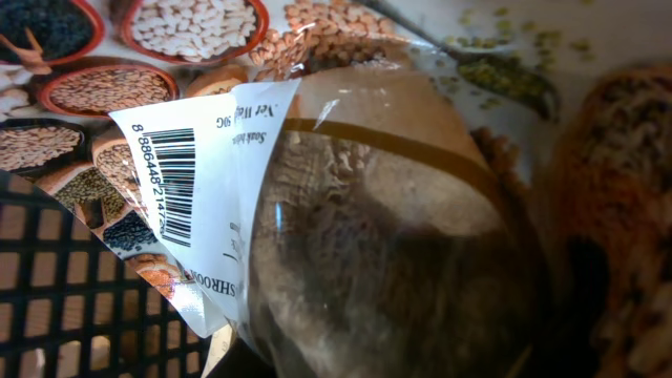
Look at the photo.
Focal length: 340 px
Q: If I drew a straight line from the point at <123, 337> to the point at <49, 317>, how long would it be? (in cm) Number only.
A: 6.4
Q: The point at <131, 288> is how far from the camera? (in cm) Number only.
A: 33.0
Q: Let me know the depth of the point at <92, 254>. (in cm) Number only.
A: 29.7
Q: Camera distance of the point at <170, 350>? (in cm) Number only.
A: 34.2
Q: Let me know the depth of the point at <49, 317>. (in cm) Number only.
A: 27.3
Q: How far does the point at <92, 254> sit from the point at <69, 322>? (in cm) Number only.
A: 5.7
